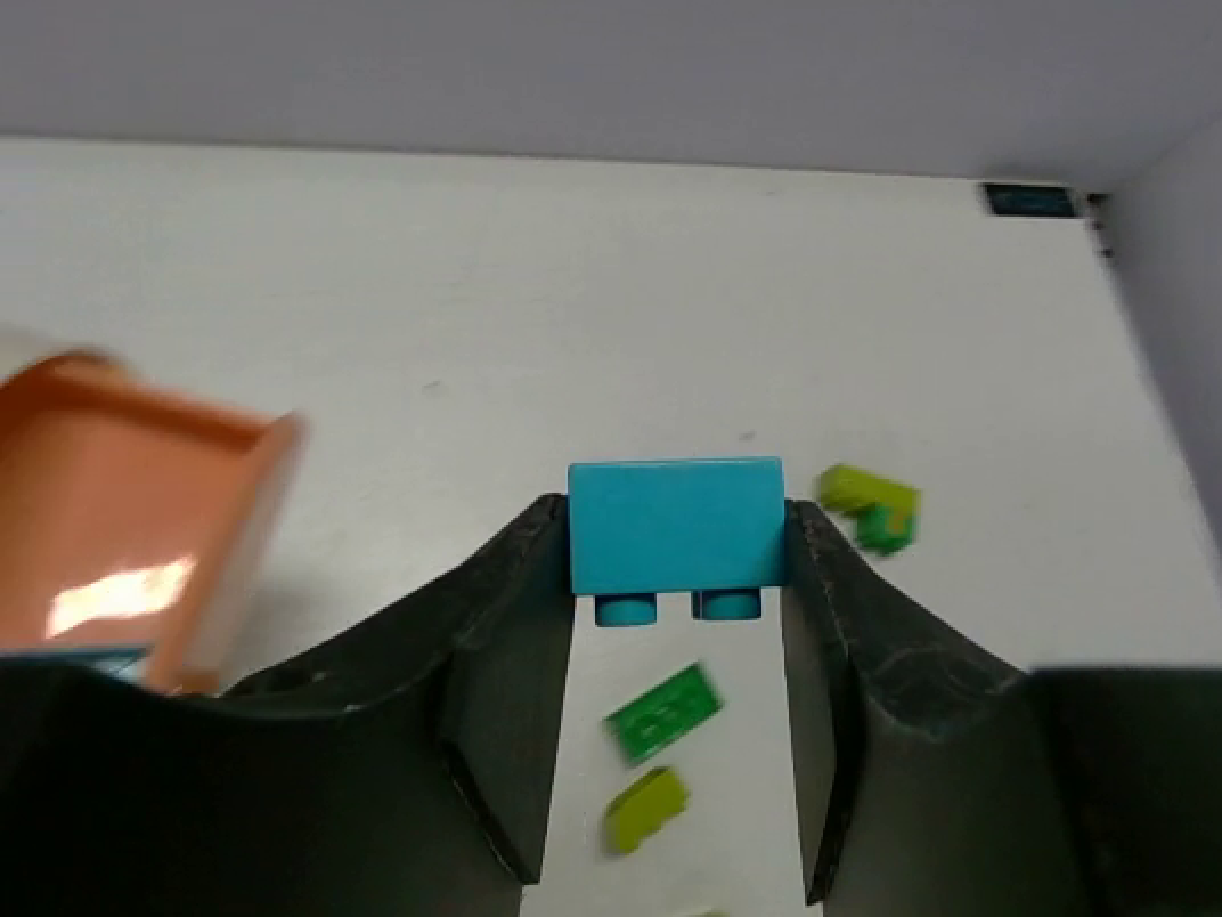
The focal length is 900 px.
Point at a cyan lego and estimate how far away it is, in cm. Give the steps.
Position in the image: (678, 521)
Opposite edges: (674, 462), (679, 592)
Span in pixels = √((679 − 674)² + (592 − 462)²) = 130 px
True span ≈ 1.9 cm
Distance from the camera = focal length × true span / span in pixels = 900 × 1.9 / 130 = 13.2 cm
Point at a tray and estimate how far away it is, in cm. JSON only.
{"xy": [126, 534], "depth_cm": 30.8}
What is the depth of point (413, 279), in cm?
57.0
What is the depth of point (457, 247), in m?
0.589
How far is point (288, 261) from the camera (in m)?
0.546
